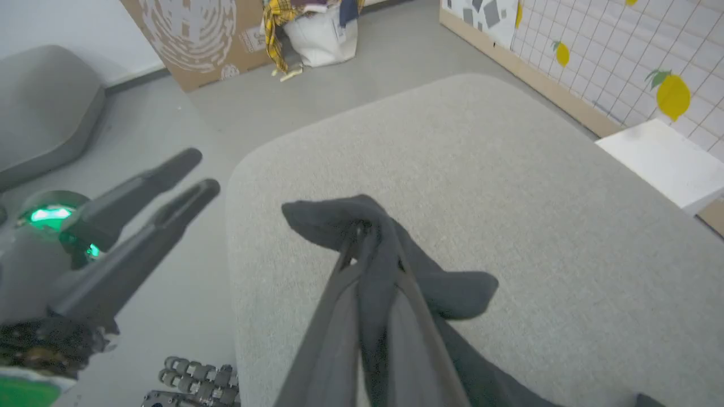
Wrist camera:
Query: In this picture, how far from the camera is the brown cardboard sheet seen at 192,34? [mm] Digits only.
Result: 1282
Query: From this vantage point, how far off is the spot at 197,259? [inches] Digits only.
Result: 34.2
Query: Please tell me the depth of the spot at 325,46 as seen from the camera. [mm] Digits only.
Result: 1305
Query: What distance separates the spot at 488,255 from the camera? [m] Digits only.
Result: 0.285
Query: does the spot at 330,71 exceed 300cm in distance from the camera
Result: no
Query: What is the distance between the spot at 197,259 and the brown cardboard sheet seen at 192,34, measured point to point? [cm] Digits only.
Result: 109.2
